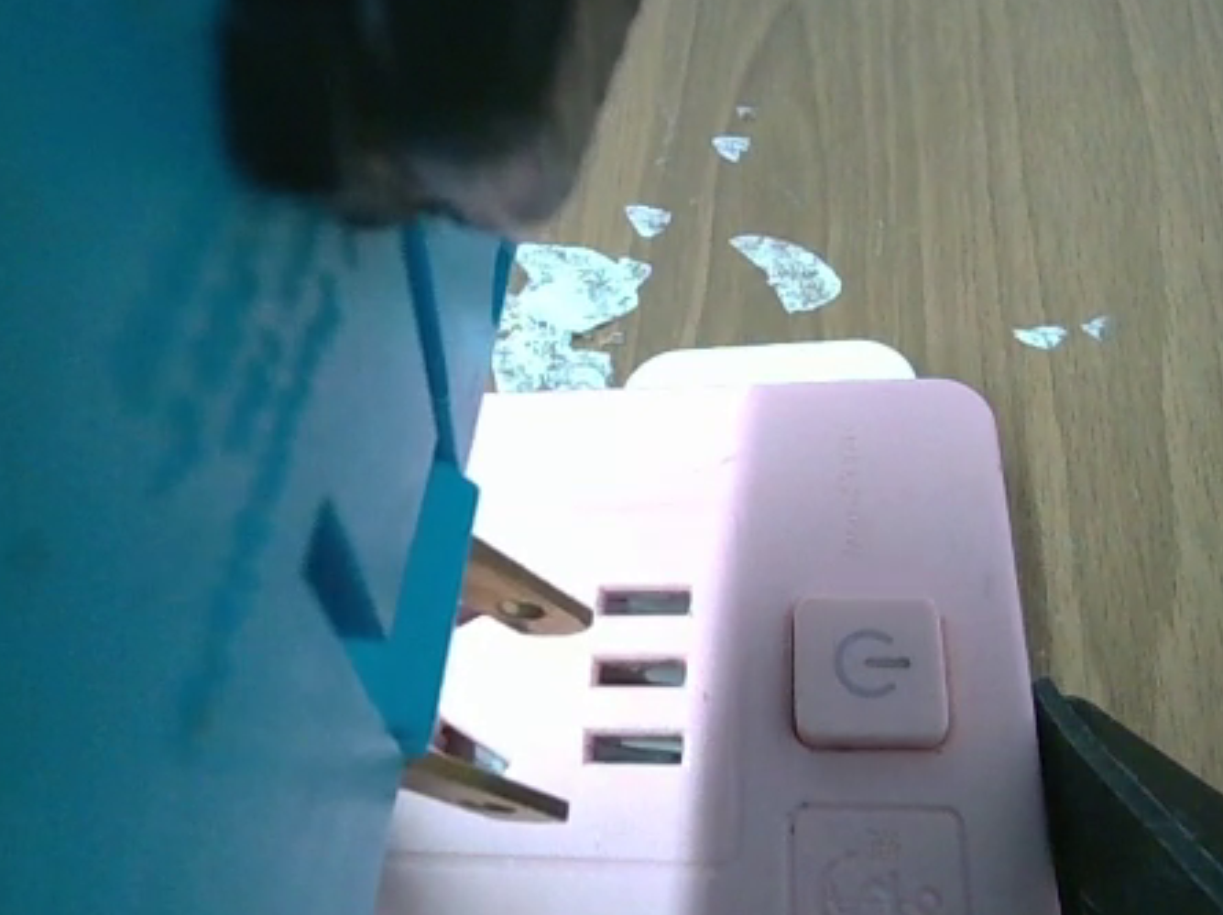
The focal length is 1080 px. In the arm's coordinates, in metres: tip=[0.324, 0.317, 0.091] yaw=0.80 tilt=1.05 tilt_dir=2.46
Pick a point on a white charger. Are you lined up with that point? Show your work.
White charger: pixel (798, 861)
Spot straight below the gripper: (669, 769)
Offset right in the picture ≈ 0.012 m
Offset up in the picture ≈ -0.011 m
Picture right, in the arm's axes = (cos(yaw), sin(yaw)) = (cos(0.80), sin(0.80)) = (0.697, 0.717)
Picture up, in the arm's axes = (-sin(yaw), cos(yaw)) = (-0.717, 0.697)
Move = offset right × picture right + offset up × picture up = 0.012 × (0.697, 0.717) + (-0.011) × (-0.717, 0.697) = (0.016, 0.001) m
New position = tip + move = (0.324, 0.317) + (0.016, 0.001) = (0.340, 0.318) m
Distance to move = √(0.016² + 0.001²) = 0.016 m
Lined up (within 0.02 m)? 0.016 < 0.02, so yes
